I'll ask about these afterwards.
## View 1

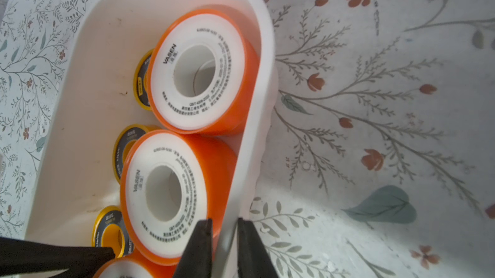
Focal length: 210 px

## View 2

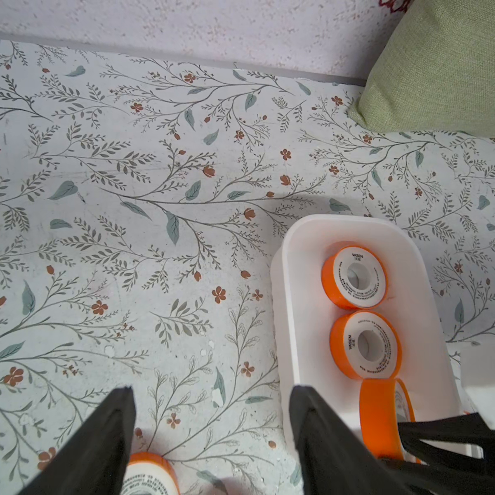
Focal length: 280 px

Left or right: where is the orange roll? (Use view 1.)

left

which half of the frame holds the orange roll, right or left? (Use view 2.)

right

